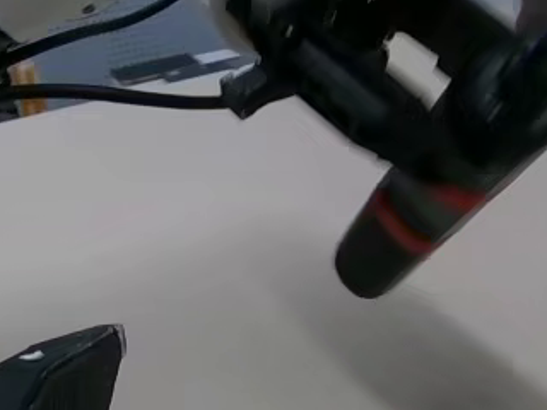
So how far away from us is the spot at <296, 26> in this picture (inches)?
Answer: 8.0 in, roughly.
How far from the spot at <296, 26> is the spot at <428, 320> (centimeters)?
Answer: About 20.5 cm, straight-line.
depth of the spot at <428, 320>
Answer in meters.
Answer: The depth is 0.356 m.
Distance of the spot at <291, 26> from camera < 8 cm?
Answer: no
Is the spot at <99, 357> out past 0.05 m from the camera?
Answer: yes
